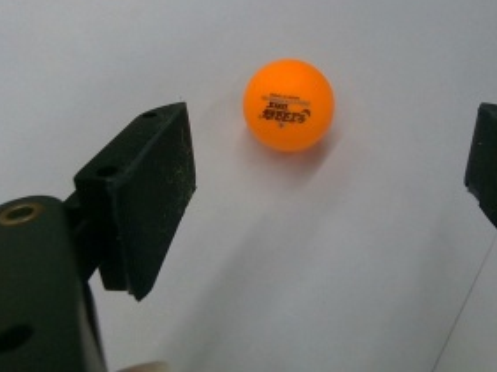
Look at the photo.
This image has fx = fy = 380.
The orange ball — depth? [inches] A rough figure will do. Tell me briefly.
I'd estimate 6 inches.
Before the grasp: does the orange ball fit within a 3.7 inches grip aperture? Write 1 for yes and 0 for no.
1
